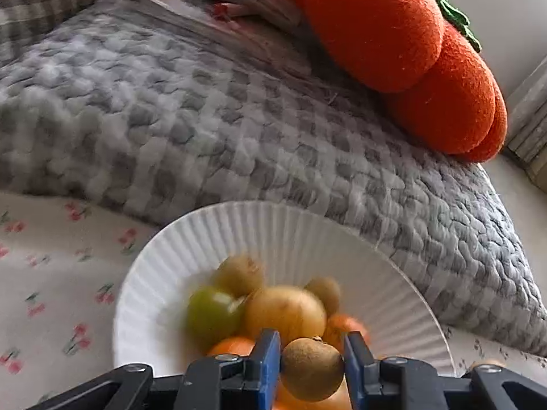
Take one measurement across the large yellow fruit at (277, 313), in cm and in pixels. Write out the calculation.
Actual span ≈ 4.6 cm
Endpoints: (246, 306), (325, 326)
Apparent span = √((325 − 246)² + (326 − 306)²) = 81 px
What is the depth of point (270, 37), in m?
0.403
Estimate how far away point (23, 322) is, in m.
0.191
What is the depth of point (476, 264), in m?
0.355
